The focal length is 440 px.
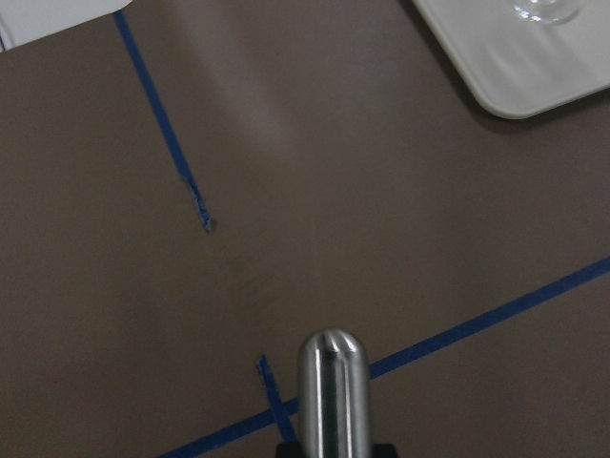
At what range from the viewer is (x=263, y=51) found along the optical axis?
1.331 ft

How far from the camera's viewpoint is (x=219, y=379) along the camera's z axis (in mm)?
320

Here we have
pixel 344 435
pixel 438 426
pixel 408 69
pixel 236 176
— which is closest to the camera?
pixel 344 435

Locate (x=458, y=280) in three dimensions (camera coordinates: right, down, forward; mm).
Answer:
(117, 37, 338)

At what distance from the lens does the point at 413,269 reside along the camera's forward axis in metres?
0.34

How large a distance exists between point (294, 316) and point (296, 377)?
0.143 feet

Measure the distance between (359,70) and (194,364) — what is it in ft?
0.93

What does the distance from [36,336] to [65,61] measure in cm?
24.9

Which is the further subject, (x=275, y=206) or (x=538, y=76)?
(x=538, y=76)

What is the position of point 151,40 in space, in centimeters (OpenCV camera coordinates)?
(-14.4, -17.8, 41.3)

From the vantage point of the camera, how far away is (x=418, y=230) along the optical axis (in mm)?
350

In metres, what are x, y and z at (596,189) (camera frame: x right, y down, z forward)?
(0.235, -0.034, 0.357)

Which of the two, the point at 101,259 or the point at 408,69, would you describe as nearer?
the point at 101,259

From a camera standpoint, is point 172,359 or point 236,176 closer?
point 172,359

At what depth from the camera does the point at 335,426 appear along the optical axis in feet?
0.41

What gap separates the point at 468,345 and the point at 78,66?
41.1 centimetres

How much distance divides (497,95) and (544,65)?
56 mm

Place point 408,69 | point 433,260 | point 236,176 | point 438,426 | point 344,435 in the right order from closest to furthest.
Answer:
point 344,435, point 438,426, point 433,260, point 236,176, point 408,69

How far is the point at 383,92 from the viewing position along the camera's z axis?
389 mm

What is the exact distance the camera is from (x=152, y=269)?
0.35 meters

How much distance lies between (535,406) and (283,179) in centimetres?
25.0

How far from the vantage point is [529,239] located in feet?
1.14

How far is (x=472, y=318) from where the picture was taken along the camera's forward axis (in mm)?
329
